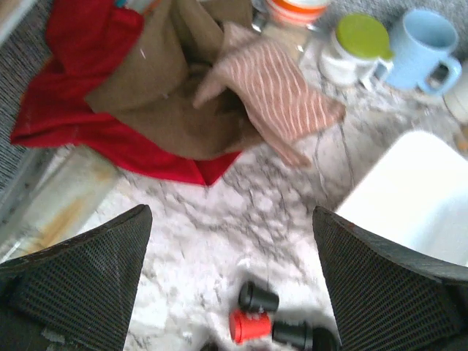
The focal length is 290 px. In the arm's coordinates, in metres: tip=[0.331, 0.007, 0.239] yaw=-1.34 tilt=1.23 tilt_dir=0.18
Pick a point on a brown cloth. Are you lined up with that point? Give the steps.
Brown cloth: at (148, 94)
Where the gripper would land if lowered straight down: (201, 252)
Offset right in the image ≈ -0.070 m
Offset up in the image ≈ 0.163 m
Image right, in the arm's axes = (cos(yaw), sin(yaw)) = (cos(-1.34), sin(-1.34)) = (0.229, -0.973)
Image up, in the arm's axes = (-sin(yaw), cos(yaw)) = (0.973, 0.229)
Move = offset right × image right + offset up × image up = -0.070 × (0.229, -0.973) + 0.163 × (0.973, 0.229) = (0.143, 0.105) m
Goal = tip + move = (0.331, 0.007) + (0.143, 0.105) = (0.474, 0.112) m
Length of the move = √(0.143² + 0.105²) = 0.177 m
Lined up (within 0.02 m)? 0.177 ≥ 0.02, so no
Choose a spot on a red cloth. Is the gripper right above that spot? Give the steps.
Red cloth: at (91, 34)
Where the gripper would land if lowered straight down: (201, 252)
Offset right in the image ≈ -0.169 m
Offset up in the image ≈ 0.294 m
Image right, in the arm's axes = (cos(yaw), sin(yaw)) = (cos(-1.34), sin(-1.34)) = (0.229, -0.973)
Image up, in the arm's axes = (-sin(yaw), cos(yaw)) = (0.973, 0.229)
Move = offset right × image right + offset up × image up = -0.169 × (0.229, -0.973) + 0.294 × (0.973, 0.229) = (0.247, 0.232) m
Goal = tip + move = (0.331, 0.007) + (0.247, 0.232) = (0.578, 0.239) m
Length of the move = √(0.247² + 0.232²) = 0.339 m
Lined up (within 0.02 m)? 0.339 ≥ 0.02, so no
